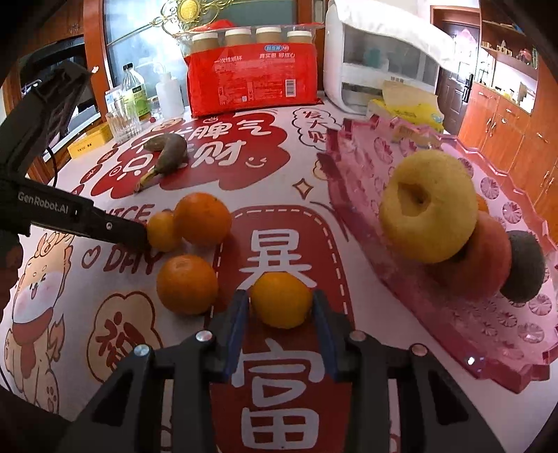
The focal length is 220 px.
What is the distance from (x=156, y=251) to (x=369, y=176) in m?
0.193

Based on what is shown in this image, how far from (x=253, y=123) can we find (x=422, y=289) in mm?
355

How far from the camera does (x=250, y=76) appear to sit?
334mm

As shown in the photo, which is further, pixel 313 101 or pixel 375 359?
pixel 313 101

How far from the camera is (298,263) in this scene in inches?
6.05

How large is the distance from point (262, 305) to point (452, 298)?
5.68 inches

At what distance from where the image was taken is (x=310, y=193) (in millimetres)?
205

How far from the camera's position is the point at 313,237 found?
170 mm

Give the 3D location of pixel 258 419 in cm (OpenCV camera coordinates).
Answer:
(-1.2, 10.0, 8.7)

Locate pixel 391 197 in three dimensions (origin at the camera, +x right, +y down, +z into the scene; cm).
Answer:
(7.0, -2.7, 11.8)

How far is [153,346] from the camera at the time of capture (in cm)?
11.2

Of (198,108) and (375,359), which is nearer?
(375,359)

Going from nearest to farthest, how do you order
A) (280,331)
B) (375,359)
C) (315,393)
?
(375,359) → (315,393) → (280,331)

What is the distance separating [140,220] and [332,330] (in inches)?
8.15

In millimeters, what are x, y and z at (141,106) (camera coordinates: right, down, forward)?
(-380, -368, 407)

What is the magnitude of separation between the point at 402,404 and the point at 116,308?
191mm

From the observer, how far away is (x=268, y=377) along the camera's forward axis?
0.104 metres

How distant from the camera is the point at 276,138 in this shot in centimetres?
29.0

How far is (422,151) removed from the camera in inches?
3.97

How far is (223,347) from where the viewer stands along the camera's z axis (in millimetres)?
72

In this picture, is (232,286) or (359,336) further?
(232,286)

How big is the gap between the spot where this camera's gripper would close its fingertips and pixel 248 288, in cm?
2.6

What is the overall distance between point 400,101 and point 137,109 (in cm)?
63.1

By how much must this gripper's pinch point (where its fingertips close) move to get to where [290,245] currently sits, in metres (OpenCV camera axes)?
(0.007, -0.032, 0.035)

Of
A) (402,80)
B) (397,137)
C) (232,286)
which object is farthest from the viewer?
(402,80)

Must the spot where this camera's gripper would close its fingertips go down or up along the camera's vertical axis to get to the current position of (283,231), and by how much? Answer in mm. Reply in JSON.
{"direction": "up", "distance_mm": 44}

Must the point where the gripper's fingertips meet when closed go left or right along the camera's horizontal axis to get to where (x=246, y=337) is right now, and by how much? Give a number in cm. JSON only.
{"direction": "left", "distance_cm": 2.2}
